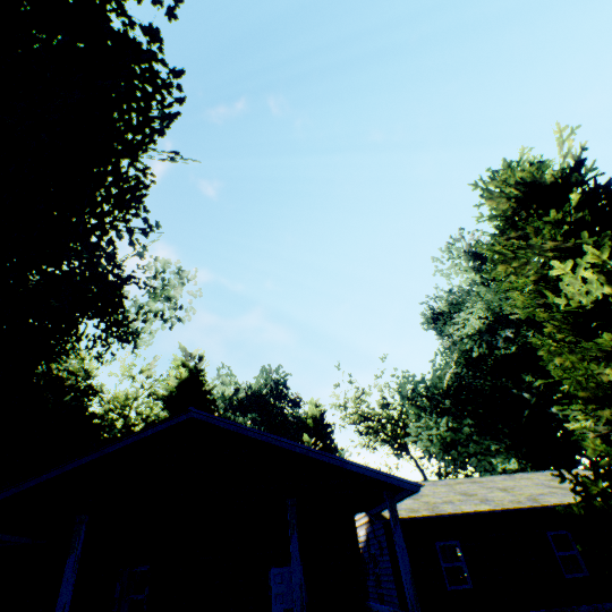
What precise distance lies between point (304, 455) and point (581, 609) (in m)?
14.6

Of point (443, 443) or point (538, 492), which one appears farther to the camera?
point (443, 443)

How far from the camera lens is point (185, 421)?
9.77m

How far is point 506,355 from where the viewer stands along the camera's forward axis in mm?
30149

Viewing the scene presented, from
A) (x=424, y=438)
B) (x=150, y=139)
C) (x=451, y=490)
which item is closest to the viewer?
(x=150, y=139)

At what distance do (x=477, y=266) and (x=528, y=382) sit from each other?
10.7 m

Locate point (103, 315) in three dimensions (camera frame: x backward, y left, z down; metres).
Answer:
(-24.50, 14.21, 0.68)

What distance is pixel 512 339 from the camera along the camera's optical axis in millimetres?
29721

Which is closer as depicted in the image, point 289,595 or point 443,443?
point 289,595

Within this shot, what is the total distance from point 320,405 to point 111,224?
156 feet

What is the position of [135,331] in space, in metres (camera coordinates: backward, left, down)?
(-26.44, 12.87, 1.92)

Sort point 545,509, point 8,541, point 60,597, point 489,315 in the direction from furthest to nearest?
point 489,315, point 545,509, point 8,541, point 60,597

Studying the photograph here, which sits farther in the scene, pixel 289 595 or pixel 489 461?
pixel 489 461

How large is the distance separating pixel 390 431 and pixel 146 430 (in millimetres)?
49928

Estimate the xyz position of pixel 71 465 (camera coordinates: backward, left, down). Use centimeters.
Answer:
(-845, 568, 385)

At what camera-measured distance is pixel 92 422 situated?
86.6ft

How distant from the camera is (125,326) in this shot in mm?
25526

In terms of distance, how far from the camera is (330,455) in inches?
360

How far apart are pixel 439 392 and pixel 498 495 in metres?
15.3

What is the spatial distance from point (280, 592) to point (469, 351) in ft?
80.4

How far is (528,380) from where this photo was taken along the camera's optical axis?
31154 mm

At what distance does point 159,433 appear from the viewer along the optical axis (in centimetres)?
957

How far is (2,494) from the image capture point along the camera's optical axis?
7937mm
